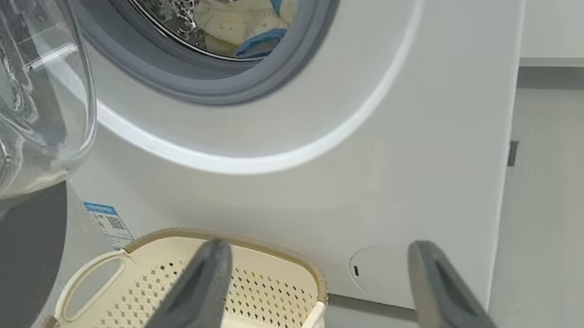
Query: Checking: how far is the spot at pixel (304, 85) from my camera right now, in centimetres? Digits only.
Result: 40.4
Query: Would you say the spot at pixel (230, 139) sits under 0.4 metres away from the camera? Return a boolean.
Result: False
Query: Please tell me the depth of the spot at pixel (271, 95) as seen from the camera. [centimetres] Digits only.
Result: 42.4
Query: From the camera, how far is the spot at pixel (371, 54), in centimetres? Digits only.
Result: 36.1
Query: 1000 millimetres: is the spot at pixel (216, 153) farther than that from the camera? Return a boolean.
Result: False
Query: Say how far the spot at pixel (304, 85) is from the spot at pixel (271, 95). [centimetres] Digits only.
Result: 3.6
